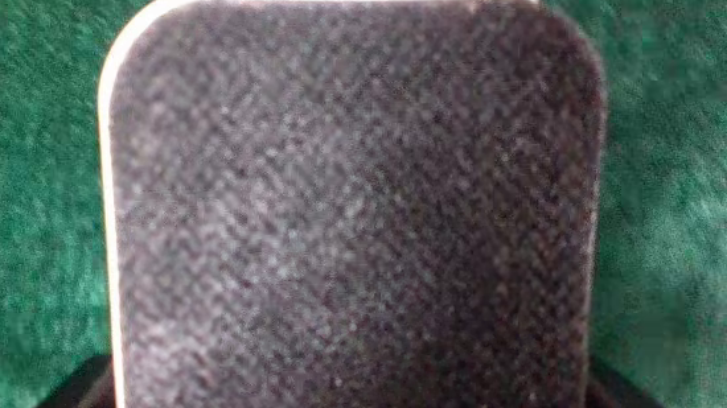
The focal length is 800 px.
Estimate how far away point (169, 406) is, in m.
0.09
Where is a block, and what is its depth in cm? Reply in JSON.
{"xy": [357, 262], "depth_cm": 8.8}
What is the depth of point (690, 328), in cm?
27.7
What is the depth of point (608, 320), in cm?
27.0
